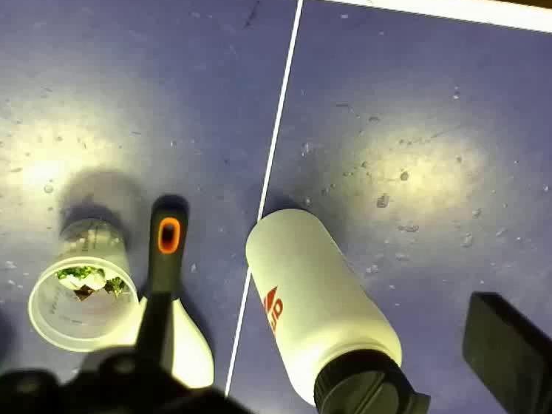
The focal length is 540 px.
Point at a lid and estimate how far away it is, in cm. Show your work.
Pixel: (368, 401)
Edges: (314, 391), (414, 391)
Size in pixels = 414 - 314 = 100 px
Real size ≈ 6.9 cm
Depth = focal length · real size / size in pixels = 540 · 6.9 / 100 = 37.3 cm
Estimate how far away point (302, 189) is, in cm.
56.5
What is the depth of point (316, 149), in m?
0.55
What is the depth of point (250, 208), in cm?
56.7
